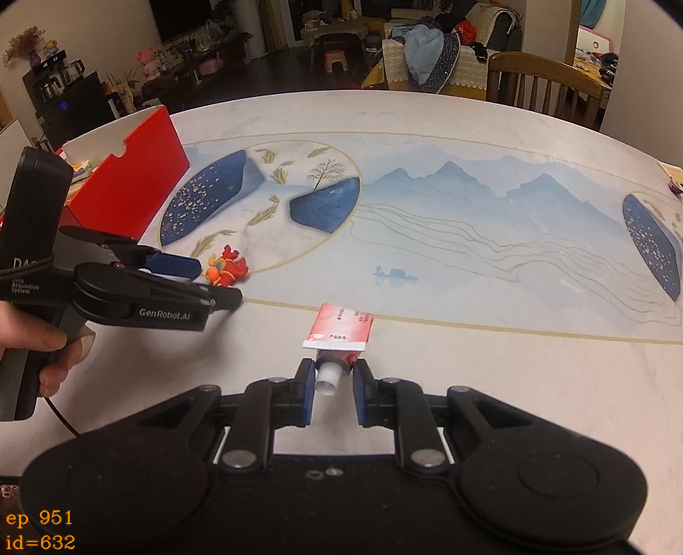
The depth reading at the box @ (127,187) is 11.9 inches.
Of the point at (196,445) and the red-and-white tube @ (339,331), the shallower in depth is the point at (196,445).
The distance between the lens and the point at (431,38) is 52.3 inches.
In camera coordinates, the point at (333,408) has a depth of 8.0 inches.
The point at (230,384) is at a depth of 8.6 inches.
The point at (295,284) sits 10.6 inches from the camera.
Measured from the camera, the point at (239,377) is 8.7 inches away.
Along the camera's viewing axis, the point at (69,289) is 4.9 inches out.
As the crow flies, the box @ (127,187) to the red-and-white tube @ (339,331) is 12.8 inches.
